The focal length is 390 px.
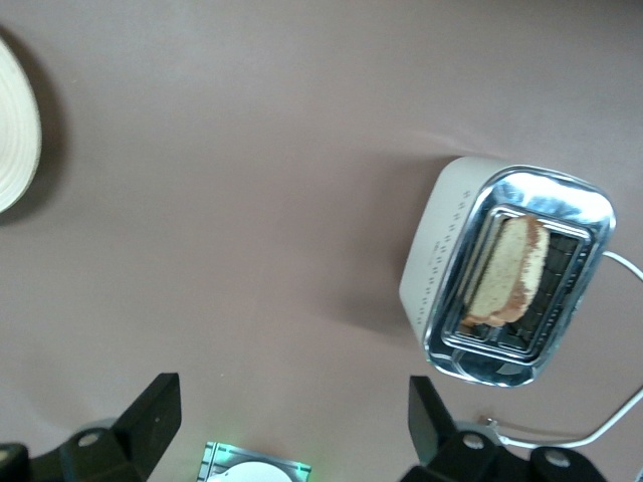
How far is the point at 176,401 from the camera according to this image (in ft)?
0.485

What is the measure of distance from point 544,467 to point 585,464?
0.035ft

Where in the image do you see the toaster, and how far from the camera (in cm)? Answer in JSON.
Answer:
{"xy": [442, 252], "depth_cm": 44.0}

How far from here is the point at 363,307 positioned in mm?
616

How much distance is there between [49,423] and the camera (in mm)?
685

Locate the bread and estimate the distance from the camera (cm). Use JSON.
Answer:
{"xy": [507, 268], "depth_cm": 36.2}

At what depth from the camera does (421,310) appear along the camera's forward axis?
46.3 cm

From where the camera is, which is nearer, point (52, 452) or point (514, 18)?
point (52, 452)

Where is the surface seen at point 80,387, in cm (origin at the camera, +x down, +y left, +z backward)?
(24.9, 41.9, -66.3)

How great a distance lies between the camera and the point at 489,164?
437 millimetres

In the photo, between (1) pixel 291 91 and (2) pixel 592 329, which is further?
(2) pixel 592 329

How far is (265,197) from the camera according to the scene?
1.870ft

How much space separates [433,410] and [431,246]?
38.0 centimetres

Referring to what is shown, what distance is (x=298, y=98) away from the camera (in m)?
0.532

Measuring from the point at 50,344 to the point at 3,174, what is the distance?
0.292 meters

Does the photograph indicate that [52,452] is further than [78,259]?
No

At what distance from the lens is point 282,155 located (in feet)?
1.814

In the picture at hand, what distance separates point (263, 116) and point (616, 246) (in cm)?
56.0

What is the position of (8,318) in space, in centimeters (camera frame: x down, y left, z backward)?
(12.4, 51.5, -62.9)
